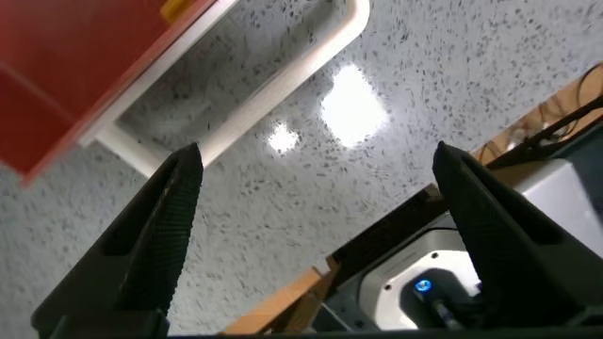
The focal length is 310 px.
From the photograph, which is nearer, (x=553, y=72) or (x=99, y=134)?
(x=99, y=134)

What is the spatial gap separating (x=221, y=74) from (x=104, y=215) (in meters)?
0.13

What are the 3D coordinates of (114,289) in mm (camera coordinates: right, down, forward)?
(-38, 25, 63)

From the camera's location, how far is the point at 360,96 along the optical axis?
20.3cm

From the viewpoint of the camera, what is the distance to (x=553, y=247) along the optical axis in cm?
7.3

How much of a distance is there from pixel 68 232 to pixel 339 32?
0.22 meters

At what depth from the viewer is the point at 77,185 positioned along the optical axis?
0.20m

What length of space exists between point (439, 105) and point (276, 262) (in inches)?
6.78

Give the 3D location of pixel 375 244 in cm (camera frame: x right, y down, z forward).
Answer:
(9.1, 8.7, 34.8)

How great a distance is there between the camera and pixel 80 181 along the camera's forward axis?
0.20m

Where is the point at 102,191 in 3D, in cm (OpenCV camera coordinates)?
(-13.0, 1.6, 20.3)

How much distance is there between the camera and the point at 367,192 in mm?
235

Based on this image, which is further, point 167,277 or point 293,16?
point 293,16

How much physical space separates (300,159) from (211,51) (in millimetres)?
90

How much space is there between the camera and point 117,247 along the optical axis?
0.07m

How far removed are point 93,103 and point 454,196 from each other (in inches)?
7.70

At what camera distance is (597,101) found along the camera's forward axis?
0.30m

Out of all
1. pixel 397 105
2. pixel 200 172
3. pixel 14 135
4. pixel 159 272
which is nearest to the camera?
pixel 159 272

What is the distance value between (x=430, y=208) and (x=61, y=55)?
34.7 cm

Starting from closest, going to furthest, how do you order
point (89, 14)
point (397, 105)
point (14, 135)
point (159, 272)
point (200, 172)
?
1. point (159, 272)
2. point (200, 172)
3. point (14, 135)
4. point (89, 14)
5. point (397, 105)

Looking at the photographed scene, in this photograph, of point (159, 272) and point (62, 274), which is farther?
point (62, 274)

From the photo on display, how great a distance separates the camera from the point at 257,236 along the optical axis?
23.6cm

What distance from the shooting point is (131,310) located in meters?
0.07
